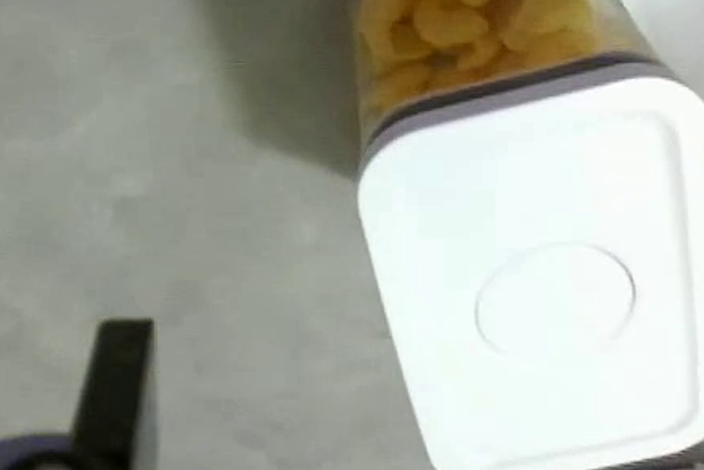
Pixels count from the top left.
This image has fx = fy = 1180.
Operator: How far should the jaws open to grab the round button at (560, 292)? Use millimeters. Return JSON.
Robot: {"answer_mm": 51}
Operator: what is distance of the white lid at (539, 187) to the camera
Use millimeters. Return JSON.
Robot: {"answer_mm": 353}
